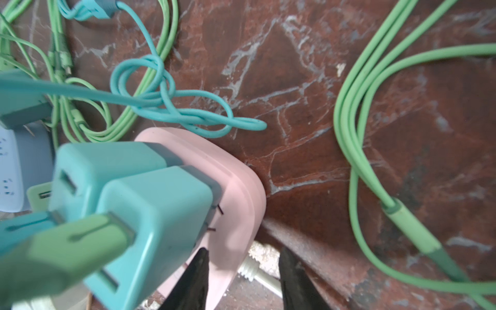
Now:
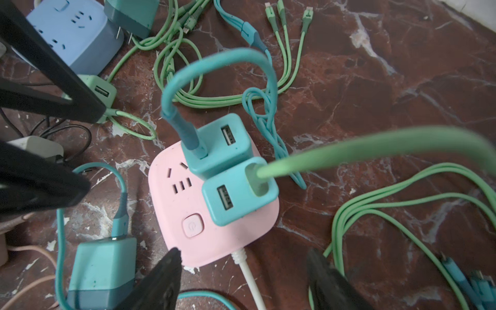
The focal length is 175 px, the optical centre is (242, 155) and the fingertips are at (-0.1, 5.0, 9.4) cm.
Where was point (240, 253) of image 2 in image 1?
[247, 265]
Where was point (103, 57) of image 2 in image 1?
[44, 158]
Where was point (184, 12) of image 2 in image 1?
[54, 55]
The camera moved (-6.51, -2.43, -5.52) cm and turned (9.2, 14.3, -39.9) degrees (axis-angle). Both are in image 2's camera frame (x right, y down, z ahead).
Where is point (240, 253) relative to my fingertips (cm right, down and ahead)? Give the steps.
Same point in image 1: (247, 265)
Lens distortion: small
Corrected for the turn = (247, 265) rotated by (-9.2, -14.3, 39.9) degrees = (105, 274)
Shift in x = 105 − 240 = -135 px
Pixels from centre = 105 − 242 = -137 px
Depth = (focal length × move right − pixels from centre × move ahead) ÷ shift = (175 × (-6.51) − (-137) × (-5.52)) ÷ (-135) = (-1139.25 − 756.24) ÷ (-135) = -1895.49 ÷ (-135) = 14.0 cm
Right of the camera ≈ -0.1 cm
Down from the camera ≈ 7.2 cm
Offset = (right, down, depth) − fingertips = (-0.1, 7.2, 14.0) − (-0.1, 5.0, 9.4) = (0.0, 2.2, 4.6) cm
Between the fingers? no
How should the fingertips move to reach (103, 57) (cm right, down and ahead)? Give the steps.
Same point in image 1: (44, 158)
Lens distortion: small
Corrected for the turn = (44, 158) rotated by (-9.2, -14.3, 39.9) degrees = (-18, 3)
Shift in x = -18 − 103 = -121 px
Pixels from centre = -18 − 242 = -260 px
Depth = (focal length × move right − pixels from centre × move ahead) ÷ shift = (175 × (-6.51) − (-260) × (-5.52)) ÷ (-121) = (-1139.25 − 1435.2) ÷ (-121) = -2574.45 ÷ (-121) = 21.3 cm
Right of the camera ≈ -16.8 cm
Down from the camera ≈ -11.3 cm
Offset = (right, down, depth) − fingertips = (-16.8, -11.3, 21.3) − (-0.1, 5.0, 9.4) = (-16.7, -16.3, 11.9) cm
Between the fingers? no
